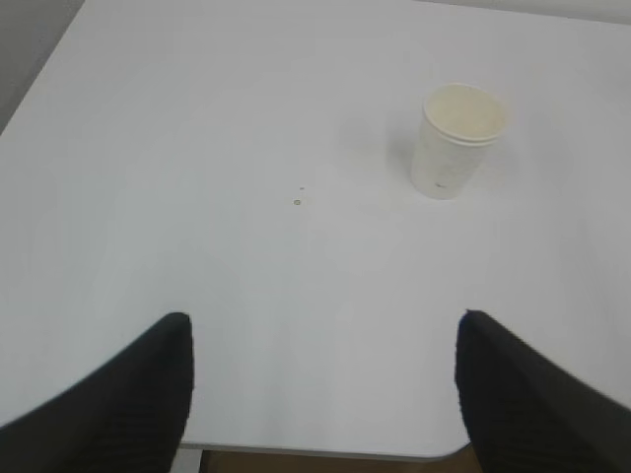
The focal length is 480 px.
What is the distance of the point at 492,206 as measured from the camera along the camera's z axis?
0.46 metres

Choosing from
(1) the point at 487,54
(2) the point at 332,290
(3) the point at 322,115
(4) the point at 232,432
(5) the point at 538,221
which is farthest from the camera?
(1) the point at 487,54

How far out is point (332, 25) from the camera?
63.6 centimetres

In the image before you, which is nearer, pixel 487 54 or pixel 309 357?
pixel 309 357

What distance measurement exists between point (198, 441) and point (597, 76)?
0.61 m

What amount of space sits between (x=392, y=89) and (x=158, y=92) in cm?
26.2

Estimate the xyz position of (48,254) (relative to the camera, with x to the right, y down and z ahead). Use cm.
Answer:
(-21.4, 2.8, 39.3)

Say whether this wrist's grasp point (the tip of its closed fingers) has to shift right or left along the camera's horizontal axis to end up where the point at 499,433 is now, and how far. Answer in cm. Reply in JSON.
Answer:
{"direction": "right", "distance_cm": 3.4}

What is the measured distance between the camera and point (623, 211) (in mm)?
474

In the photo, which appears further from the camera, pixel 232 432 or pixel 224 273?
pixel 224 273

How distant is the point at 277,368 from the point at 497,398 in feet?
0.89

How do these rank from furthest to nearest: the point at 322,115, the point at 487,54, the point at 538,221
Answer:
the point at 487,54
the point at 322,115
the point at 538,221

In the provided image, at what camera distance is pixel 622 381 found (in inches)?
14.40

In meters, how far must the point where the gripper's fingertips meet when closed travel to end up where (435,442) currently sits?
0.25

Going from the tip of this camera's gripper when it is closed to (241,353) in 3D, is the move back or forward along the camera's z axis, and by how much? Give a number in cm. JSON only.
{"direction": "forward", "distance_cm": 23.4}

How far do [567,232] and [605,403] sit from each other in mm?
417

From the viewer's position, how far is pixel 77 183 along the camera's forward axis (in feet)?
1.44

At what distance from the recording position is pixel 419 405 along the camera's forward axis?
1.122ft

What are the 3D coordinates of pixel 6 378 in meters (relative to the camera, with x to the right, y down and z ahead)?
(-0.209, 0.107, 0.331)

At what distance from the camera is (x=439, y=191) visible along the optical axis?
45.5 cm

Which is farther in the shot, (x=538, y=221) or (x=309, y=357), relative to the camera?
(x=538, y=221)

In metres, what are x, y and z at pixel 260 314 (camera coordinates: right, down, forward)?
(-0.042, 0.073, 0.375)

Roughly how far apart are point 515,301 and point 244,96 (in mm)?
343

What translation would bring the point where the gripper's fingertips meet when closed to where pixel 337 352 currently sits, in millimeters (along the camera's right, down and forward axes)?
(14, 66, 240)

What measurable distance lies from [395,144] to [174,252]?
25.0 centimetres

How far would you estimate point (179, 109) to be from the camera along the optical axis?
1.676ft

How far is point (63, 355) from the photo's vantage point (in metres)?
0.34
